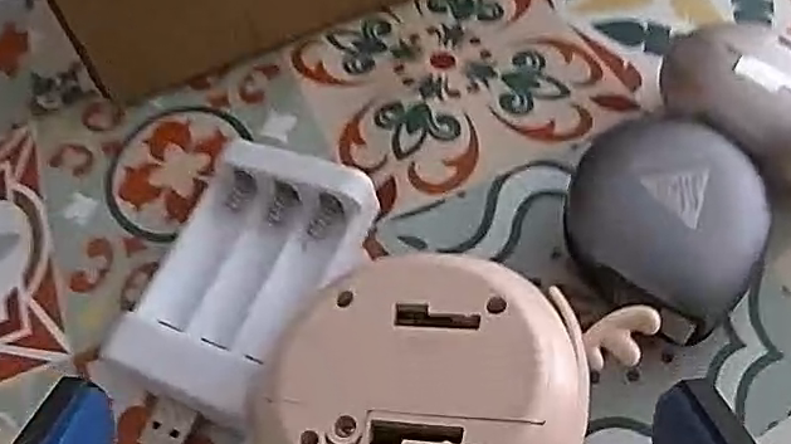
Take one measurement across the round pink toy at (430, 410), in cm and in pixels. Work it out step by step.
True size ≈ 6.8 cm
Opposite edges: (257, 392), (585, 427)
Apparent size = √((585 − 257)² + (427 − 392)²) = 330 px
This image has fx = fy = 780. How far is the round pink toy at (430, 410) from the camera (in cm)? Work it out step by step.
Depth = focal length × true size / apparent size = 780 × 6.8 / 330 = 16.1 cm
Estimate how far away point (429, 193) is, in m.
0.22
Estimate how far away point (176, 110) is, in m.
0.26
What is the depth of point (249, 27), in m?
0.25
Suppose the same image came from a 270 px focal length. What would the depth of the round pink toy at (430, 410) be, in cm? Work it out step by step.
Depth = focal length × true size / apparent size = 270 × 6.8 / 330 = 5.6 cm
